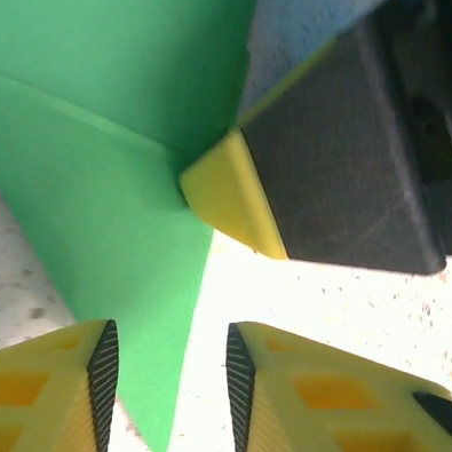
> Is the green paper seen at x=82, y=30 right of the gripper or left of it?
left
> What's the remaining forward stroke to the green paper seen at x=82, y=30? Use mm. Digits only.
74
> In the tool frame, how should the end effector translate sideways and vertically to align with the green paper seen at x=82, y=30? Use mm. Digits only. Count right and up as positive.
-28, 52
